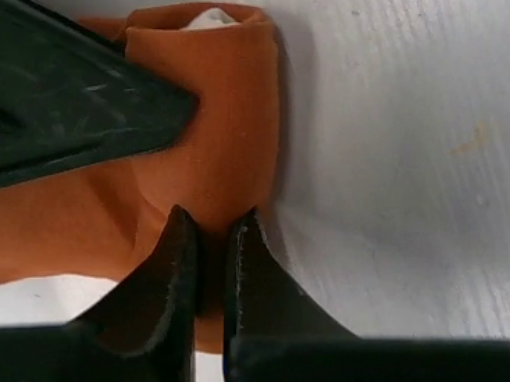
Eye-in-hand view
- the rust-orange underwear at column 218, row 121 axial distance ahead of gripper (millimeters): 6
